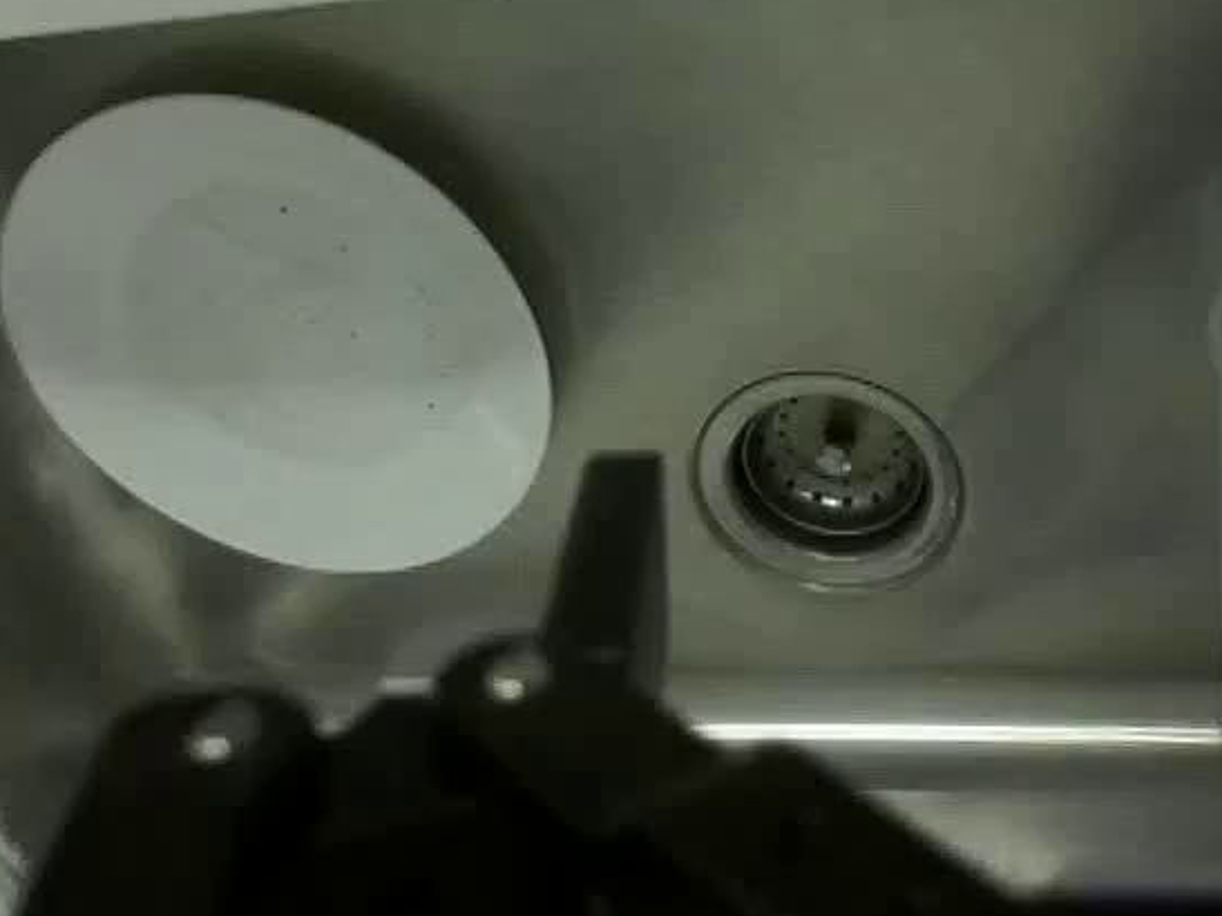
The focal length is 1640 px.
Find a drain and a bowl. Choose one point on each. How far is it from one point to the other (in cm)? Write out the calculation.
Drain: pixel (829, 470), depth ~ 69.1 cm
Bowl: pixel (280, 338), depth ~ 68.8 cm
Gap across the image ~ 23.7 cm
Depth gap = 69.1 - 68.8 = 0.3 cm
Distance = sqrt(gap across the image**2 + depth gap**2) = sqrt(23.7**2 + 0.3**2) = 23.7 cm
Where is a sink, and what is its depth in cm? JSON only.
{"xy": [870, 146], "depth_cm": 59.3}
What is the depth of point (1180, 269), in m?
0.601
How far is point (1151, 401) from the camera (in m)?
0.638
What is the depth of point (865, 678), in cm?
75.9
